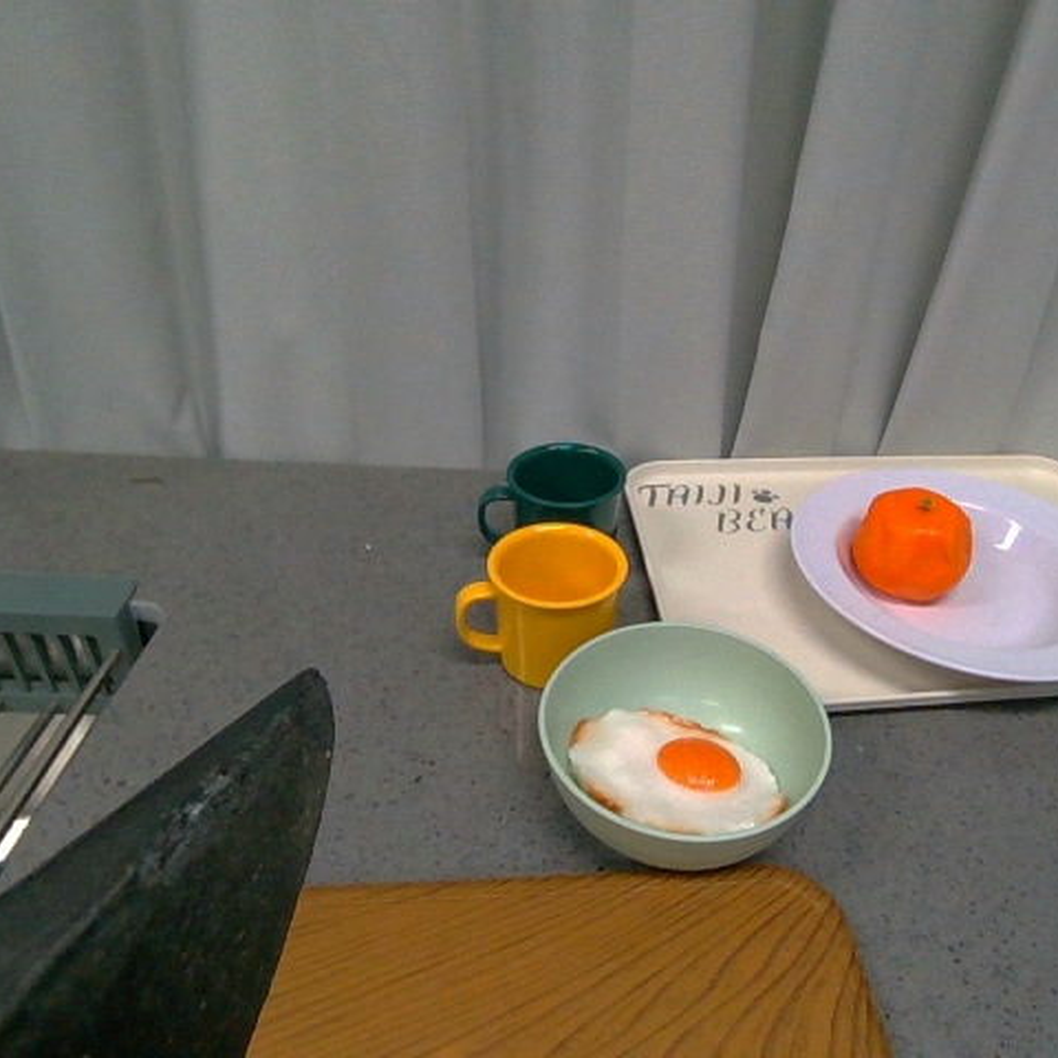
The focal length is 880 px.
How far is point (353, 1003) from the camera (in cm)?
32.6
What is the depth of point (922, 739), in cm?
48.4
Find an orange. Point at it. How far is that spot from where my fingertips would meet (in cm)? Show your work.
Where the fingertips would meet: at (700, 701), depth: about 10.2 cm
Orange: at (913, 541), depth: about 54.1 cm
Forward = object depth - fingertip depth = 54.1 - 10.2 = 43.9 cm
Right of the fingertips: about 17.6 cm
Down from the fingertips: about -1.9 cm
Total distance = sqrt(forward^2 + right^2 + down^2) = sqrt(43.9^2 + 17.6^2 + (-1.9)^2) = 47.3 cm
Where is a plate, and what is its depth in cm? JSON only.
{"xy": [1050, 605], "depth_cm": 58.4}
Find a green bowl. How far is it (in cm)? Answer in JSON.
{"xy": [713, 677], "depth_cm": 45.9}
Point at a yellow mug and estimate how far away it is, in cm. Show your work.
Pixel: (556, 574)
Opposite edges: (500, 659), (595, 529)
Apparent size = sqrt((595 - 500)^2 + (659 - 529)^2) = 161 px
Physical size: about 9.1 cm
Depth = focal length * physical size / apparent size = 880 * 9.1 / 161 = 49.7 cm
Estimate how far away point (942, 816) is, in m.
0.437
